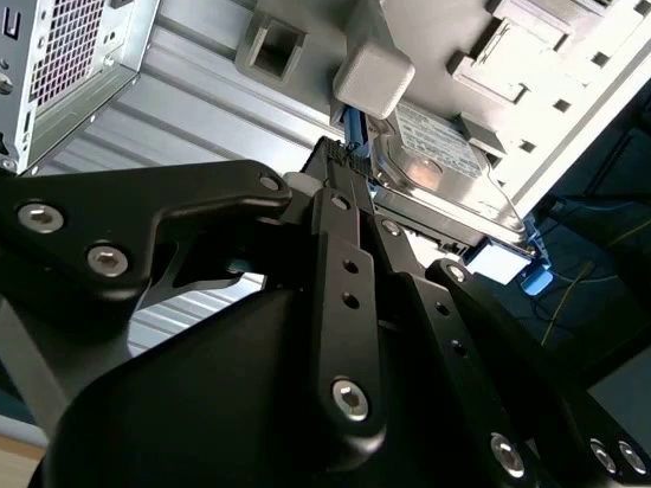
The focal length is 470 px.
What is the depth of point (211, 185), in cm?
10.1
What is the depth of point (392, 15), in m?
0.321
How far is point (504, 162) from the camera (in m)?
0.385
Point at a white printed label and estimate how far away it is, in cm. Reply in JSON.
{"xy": [425, 135], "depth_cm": 29.7}
